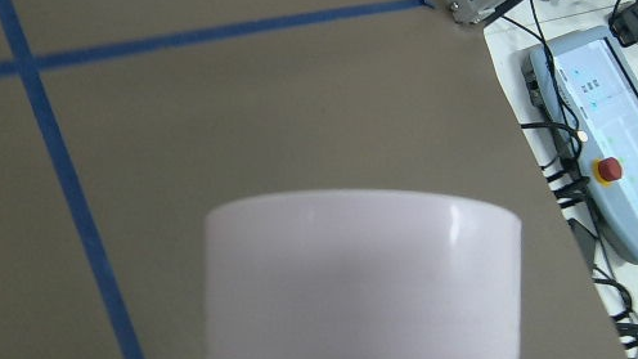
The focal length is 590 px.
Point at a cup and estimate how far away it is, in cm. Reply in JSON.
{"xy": [362, 323], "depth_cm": 10.0}
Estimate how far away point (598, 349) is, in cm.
50.5
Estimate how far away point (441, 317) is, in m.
0.102
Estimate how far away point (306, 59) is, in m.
0.442
